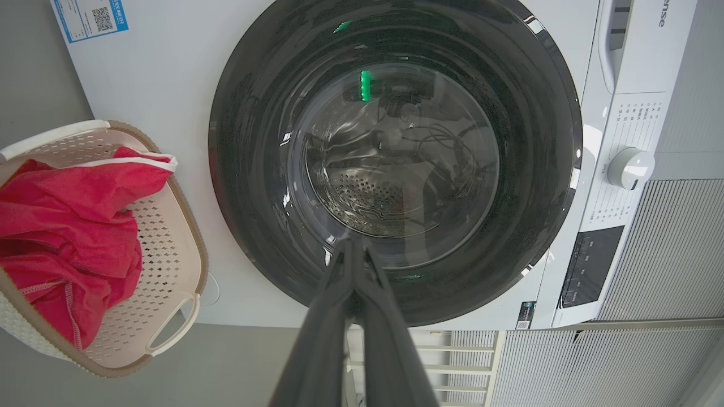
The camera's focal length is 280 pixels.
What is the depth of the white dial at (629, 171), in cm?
33.5
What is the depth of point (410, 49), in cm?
29.5
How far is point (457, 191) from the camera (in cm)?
37.4
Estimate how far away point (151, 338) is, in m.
0.357
